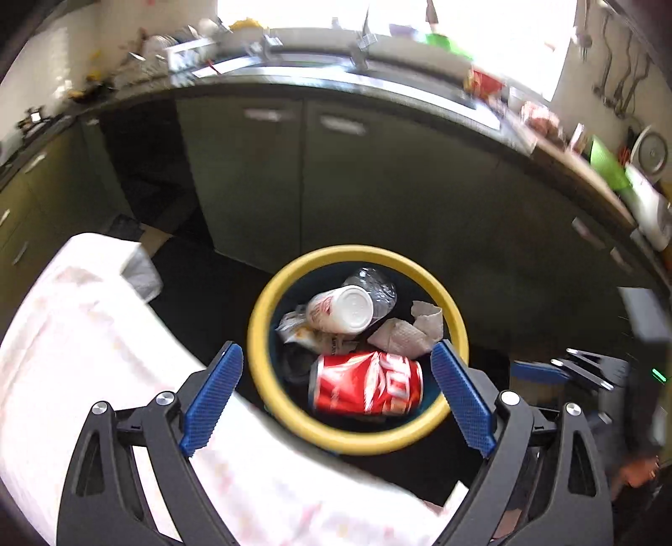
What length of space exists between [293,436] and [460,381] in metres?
0.169

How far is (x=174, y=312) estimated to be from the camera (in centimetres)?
89.0

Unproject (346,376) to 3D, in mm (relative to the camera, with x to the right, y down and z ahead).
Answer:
(12, 95, 235)

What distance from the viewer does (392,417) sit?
0.232 m

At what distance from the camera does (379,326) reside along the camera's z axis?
0.338m

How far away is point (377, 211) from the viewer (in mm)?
588

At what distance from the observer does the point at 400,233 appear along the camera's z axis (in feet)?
2.007

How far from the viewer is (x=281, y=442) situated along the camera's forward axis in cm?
17.1

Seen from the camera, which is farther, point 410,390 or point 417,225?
point 417,225

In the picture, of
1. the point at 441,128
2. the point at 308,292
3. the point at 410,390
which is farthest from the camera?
the point at 441,128

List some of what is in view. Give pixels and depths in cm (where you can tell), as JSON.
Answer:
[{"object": "clear bottle", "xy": [375, 288]}, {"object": "red can", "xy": [365, 383], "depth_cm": 23.1}, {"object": "bin", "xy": [261, 337], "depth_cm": 24.3}, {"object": "white cup", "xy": [341, 309], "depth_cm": 25.5}]

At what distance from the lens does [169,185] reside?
772 mm

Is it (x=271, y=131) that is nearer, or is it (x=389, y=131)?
(x=389, y=131)

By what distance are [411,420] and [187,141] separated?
2.700 feet

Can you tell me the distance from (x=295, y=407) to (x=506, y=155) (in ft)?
1.699

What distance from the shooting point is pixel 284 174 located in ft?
1.950

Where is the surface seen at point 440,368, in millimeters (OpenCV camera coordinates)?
(47, 41, 102)

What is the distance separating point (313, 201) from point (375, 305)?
414 millimetres
